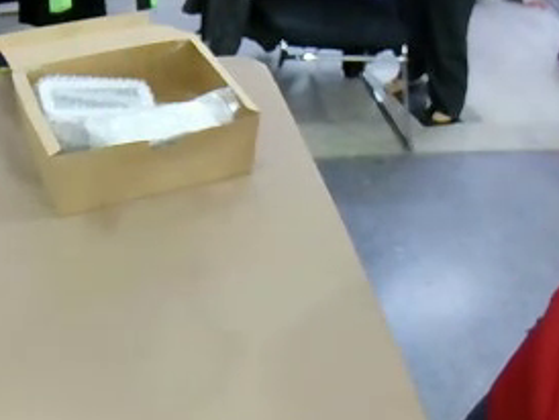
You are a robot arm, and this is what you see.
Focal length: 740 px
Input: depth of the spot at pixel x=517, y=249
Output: Approximately 2.288 meters.
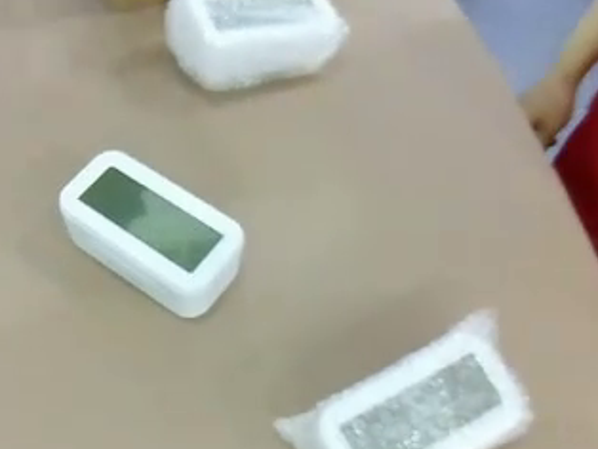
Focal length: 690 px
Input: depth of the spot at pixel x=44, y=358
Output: Approximately 0.473 meters.
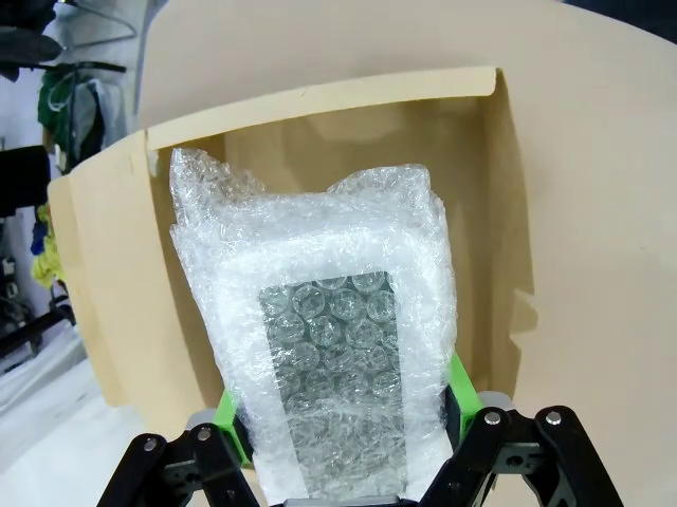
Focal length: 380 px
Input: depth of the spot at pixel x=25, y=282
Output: Approximately 1.647 meters.
